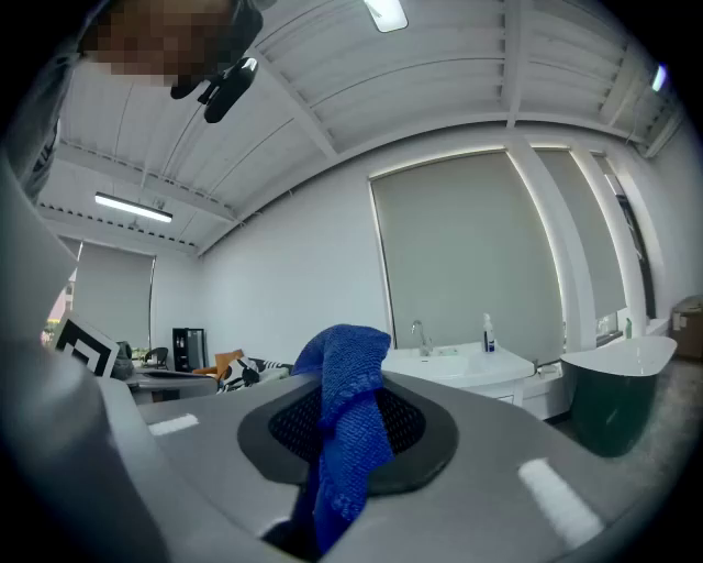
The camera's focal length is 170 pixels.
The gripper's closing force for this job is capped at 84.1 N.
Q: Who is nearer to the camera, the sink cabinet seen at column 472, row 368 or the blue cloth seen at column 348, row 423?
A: the blue cloth
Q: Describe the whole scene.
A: A blue cloth hangs in the foreground over a grey surface with a dark mesh-like part, inside a bright room with white walls and a white beamed ceiling. Behind it are a white sink with a faucet and a bottle, a dark green and white bathtub, and large windows with their shades down. On the left there are some furnishings, a black-and-white square marker and part of a person whose face is blurred out.
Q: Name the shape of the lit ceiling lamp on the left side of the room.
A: A long, thin bar
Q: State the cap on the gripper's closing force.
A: The gripper's closing force is capped at 84.1 N.
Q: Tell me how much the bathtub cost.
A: The photo can't show what the bathtub cost, so I can't tell.
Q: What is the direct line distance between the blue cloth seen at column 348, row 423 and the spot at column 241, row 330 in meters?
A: 2.61 m
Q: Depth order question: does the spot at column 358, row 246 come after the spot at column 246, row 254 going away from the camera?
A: no
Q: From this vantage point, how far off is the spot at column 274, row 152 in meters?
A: 1.43 m
